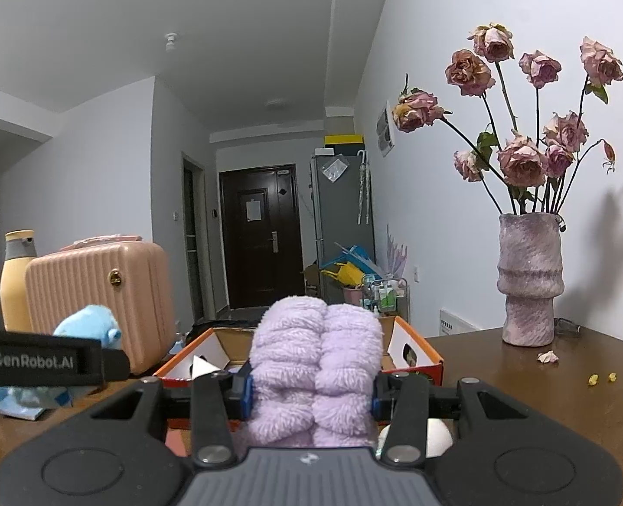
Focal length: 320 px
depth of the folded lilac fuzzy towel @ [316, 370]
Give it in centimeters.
about 10.7 centimeters
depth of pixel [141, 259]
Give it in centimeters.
about 49.5 centimeters
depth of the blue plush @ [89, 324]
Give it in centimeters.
about 15.1 centimeters
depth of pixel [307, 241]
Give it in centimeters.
about 489.1 centimeters
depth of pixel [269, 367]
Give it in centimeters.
about 10.7 centimeters
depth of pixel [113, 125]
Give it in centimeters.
about 255.1 centimeters
